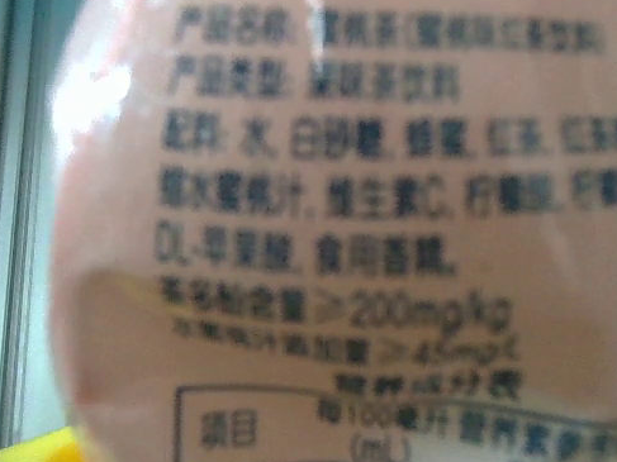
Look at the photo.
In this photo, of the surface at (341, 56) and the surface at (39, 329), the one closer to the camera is the surface at (341, 56).
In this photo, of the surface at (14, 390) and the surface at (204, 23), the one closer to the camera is the surface at (204, 23).
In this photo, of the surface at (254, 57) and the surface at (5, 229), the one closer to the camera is the surface at (254, 57).
